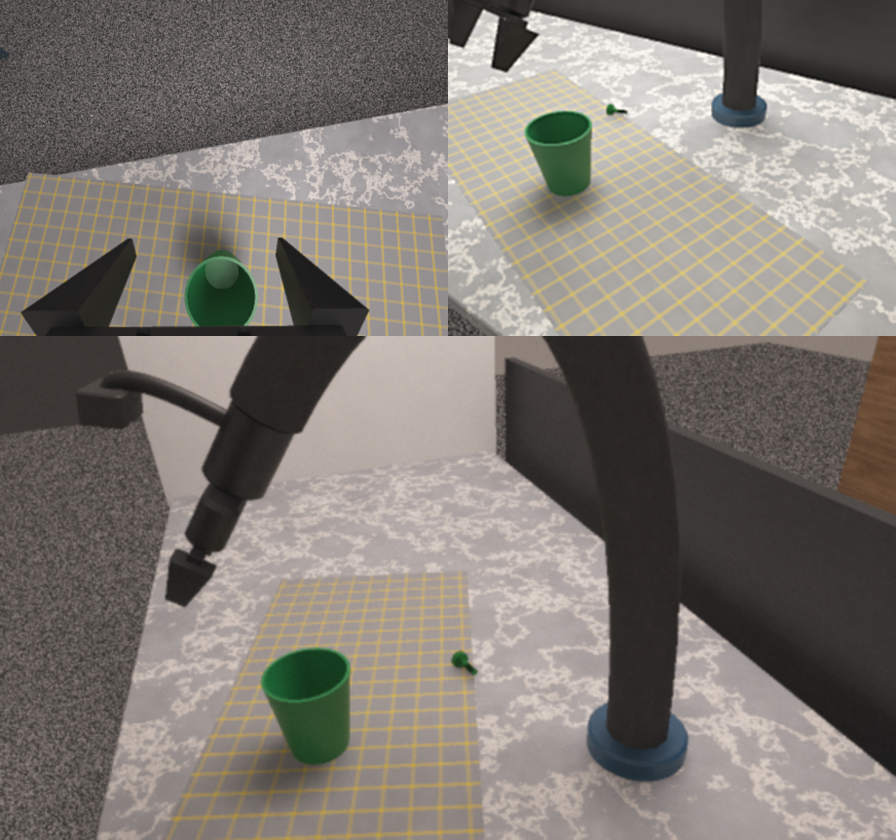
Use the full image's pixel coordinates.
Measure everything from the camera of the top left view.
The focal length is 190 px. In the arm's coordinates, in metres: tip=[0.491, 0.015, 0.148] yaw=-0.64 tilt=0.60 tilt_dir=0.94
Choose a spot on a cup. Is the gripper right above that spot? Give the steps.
Cup: pixel (221, 292)
Where the gripper would land if lowered vertically: (217, 220)
Gap right in the picture ≈ 0.006 m
Gap up in the picture ≈ -0.100 m
Picture right, in the arm's axes = (cos(yaw), sin(yaw)) = (cos(-0.64), sin(-0.64)) = (0.802, -0.597)
Picture up, in the arm's axes = (-sin(yaw), cos(yaw)) = (0.597, 0.802)
Move = gap right × picture right + gap up × picture up = 0.006 × (0.802, -0.597) + (-0.100) × (0.597, 0.802) = (-0.055, -0.084) m
New position = tip + move = (0.491, 0.015) + (-0.055, -0.084) = (0.436, -0.069) m
Length of the move = √((-0.055)² + (-0.084)²) = 0.100 m
Lined up (within 0.02 m)? 0.100 ≥ 0.02, so no
